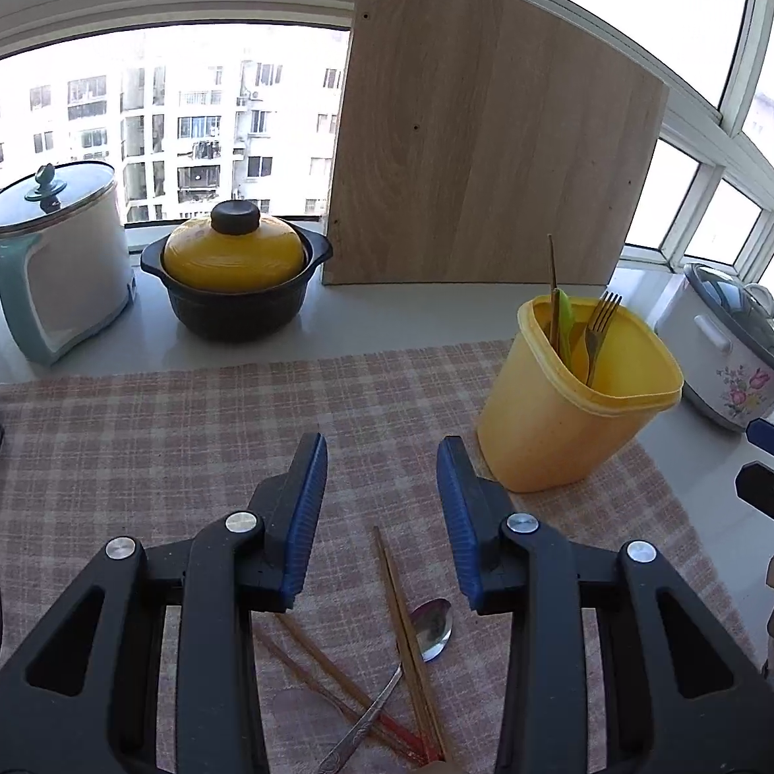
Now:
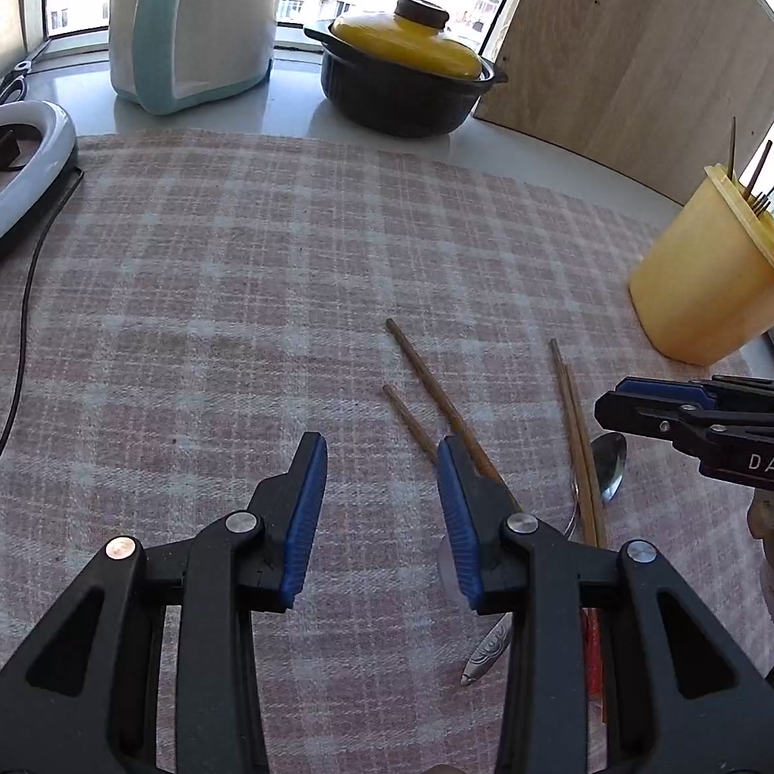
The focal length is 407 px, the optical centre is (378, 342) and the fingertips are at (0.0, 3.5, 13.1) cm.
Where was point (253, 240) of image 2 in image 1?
[125, 488]
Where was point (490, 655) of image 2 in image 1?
[329, 771]
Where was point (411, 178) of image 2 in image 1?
[247, 394]
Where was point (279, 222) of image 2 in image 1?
[142, 469]
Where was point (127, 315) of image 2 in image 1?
[55, 556]
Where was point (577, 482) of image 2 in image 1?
[399, 646]
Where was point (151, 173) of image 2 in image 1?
[50, 428]
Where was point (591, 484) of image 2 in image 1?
[410, 647]
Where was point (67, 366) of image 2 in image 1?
[27, 593]
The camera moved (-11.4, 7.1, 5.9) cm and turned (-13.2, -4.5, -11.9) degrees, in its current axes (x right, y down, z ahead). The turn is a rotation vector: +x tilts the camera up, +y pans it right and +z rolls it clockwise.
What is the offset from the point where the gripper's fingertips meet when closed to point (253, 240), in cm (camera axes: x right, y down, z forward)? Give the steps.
Match in image 1: (125, 488)
Lens distortion: too large to triangulate
Estimated depth ~ 22.7 cm
Right of the camera ~ -7.4 cm
Down from the camera ~ -6.0 cm
Offset = (right, down, depth) - fingertips = (-7.4, -6.0, 22.7) - (0.0, 3.5, 13.1) = (-7.4, -9.5, 9.6) cm
Would closing now pinch that exact spot? no
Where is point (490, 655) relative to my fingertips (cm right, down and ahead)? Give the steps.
Match in image 1: (329, 771)
Lens distortion: too large to triangulate
Estimated depth ~ 13.4 cm
Right of the camera ~ 4.9 cm
Down from the camera ~ 13.7 cm
Offset = (right, down, depth) - fingertips = (4.9, 13.7, 13.4) - (0.0, 3.5, 13.1) = (4.9, 10.2, 0.3) cm
Would closing now pinch that exact spot? no
